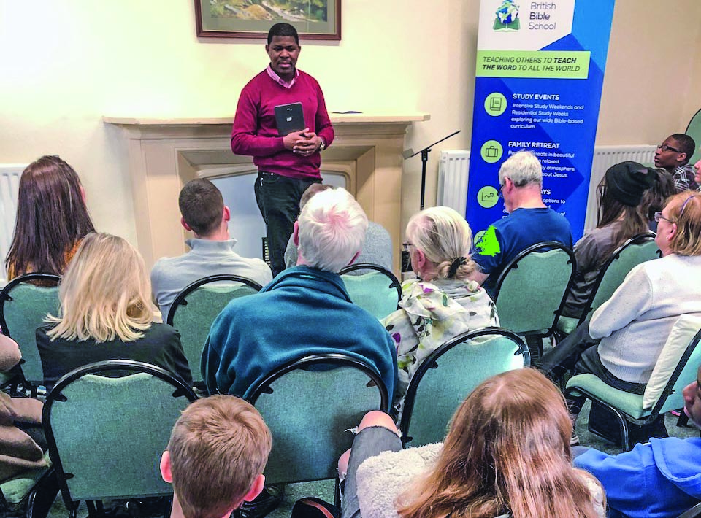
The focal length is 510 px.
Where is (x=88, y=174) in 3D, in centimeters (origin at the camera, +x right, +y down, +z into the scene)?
(-171, -56, 336)

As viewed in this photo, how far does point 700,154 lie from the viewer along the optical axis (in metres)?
4.33

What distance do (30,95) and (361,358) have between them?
3.03 m

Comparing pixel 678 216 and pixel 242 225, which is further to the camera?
pixel 242 225

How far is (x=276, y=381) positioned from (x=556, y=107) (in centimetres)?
326

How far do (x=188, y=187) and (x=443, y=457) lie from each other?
1.55m

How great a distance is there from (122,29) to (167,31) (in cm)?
26

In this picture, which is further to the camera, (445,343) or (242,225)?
(242,225)

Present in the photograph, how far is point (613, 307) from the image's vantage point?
1.82 metres

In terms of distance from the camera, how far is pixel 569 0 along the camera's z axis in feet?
11.3

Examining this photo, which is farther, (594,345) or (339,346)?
(594,345)

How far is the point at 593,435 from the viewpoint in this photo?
2.24 meters

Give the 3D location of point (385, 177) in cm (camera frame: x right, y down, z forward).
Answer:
(26, -60, 379)

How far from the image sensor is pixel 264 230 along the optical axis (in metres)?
3.88

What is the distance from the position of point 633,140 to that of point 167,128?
400 centimetres

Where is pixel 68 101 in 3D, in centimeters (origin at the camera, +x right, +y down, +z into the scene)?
(-177, -99, 321)

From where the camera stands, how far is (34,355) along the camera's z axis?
75.0 inches

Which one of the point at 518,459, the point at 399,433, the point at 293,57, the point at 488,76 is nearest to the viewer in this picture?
the point at 518,459

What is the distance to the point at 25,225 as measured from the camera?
2.07 metres

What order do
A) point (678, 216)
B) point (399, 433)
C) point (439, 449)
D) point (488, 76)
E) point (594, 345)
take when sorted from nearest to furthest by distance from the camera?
1. point (439, 449)
2. point (399, 433)
3. point (678, 216)
4. point (594, 345)
5. point (488, 76)

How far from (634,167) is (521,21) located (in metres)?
1.57

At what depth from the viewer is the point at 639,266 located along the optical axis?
177 centimetres

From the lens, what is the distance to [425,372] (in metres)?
1.38
